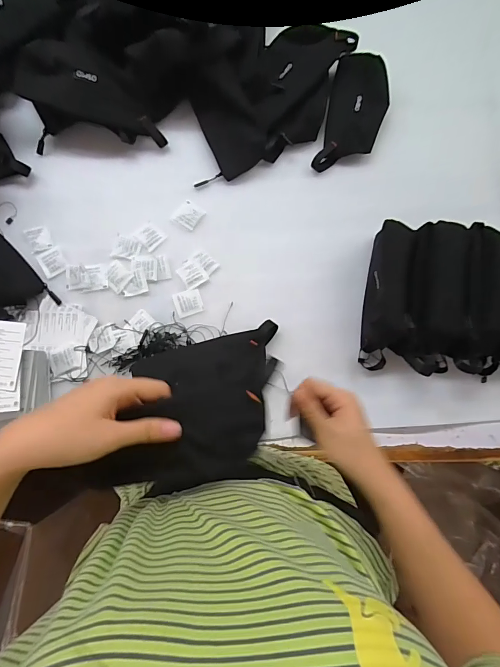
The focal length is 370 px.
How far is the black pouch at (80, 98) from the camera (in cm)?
56.4
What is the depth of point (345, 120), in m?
0.60
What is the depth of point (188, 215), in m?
0.59
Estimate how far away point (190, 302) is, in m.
0.56
